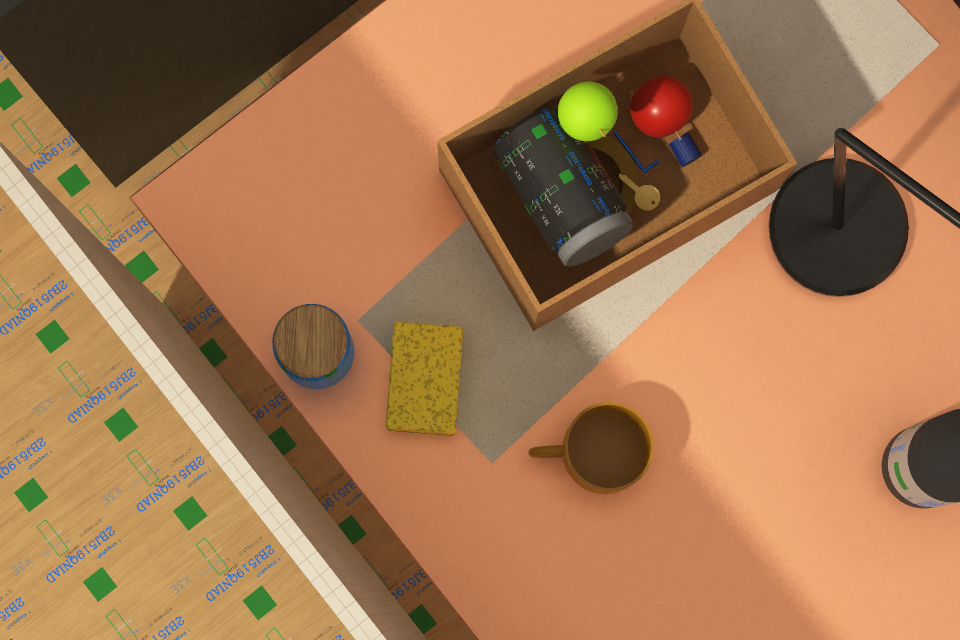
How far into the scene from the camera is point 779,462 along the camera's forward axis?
2633 millimetres

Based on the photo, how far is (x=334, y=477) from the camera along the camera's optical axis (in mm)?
3404

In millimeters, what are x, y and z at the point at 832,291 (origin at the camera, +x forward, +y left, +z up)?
(2635, -372, 30)

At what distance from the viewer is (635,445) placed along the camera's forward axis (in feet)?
8.63

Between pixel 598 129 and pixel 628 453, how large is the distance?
0.36 m

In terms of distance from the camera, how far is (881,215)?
2643 mm

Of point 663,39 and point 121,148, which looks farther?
point 121,148

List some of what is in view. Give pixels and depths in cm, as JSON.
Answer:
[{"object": "mug", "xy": [604, 448], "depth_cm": 263.0}, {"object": "key", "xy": [643, 194], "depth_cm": 260.5}]

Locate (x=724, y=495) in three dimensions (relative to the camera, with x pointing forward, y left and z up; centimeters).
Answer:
(262.9, -25.7, -18.5)

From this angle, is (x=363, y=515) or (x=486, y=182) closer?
(x=486, y=182)

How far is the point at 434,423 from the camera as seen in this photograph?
2594mm

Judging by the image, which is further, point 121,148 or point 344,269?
point 121,148

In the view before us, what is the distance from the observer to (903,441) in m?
2.53

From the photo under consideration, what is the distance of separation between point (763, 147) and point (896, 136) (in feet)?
0.60

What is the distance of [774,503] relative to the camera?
8.624 ft

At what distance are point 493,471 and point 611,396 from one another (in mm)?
148

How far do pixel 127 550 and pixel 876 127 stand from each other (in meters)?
1.26

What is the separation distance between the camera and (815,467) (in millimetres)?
2633
